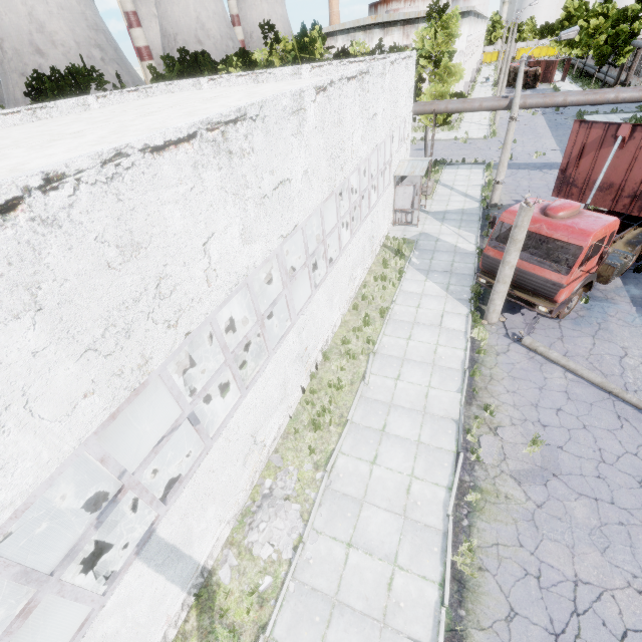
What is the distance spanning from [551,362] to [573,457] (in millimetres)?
3352

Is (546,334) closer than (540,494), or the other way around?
(540,494)

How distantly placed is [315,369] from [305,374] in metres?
0.87

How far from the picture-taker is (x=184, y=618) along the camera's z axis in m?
6.63

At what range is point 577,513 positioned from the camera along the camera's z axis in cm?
729

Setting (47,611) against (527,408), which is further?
(527,408)

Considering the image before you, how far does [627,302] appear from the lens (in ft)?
40.3

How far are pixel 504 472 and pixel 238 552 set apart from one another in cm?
674

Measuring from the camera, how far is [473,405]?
380 inches

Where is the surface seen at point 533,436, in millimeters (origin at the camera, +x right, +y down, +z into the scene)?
(5763, 3147, 8719)

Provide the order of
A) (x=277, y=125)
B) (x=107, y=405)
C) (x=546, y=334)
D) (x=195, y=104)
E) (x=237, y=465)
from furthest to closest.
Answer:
(x=195, y=104)
(x=546, y=334)
(x=237, y=465)
(x=277, y=125)
(x=107, y=405)

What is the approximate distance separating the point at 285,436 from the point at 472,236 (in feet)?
48.1

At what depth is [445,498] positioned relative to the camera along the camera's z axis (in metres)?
7.82

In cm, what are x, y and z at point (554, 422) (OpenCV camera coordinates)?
(652, 284, 897)

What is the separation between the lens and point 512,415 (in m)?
9.26

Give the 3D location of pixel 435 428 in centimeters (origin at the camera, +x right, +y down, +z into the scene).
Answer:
(330, 309, 921)

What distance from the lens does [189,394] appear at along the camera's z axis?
11023mm

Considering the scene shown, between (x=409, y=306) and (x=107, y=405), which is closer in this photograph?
(x=107, y=405)

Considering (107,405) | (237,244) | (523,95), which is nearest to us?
(107,405)

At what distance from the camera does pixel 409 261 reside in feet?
53.1

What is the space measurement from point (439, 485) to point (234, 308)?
10610mm

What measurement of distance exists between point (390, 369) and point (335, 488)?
432 cm

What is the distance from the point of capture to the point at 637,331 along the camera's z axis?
11141mm
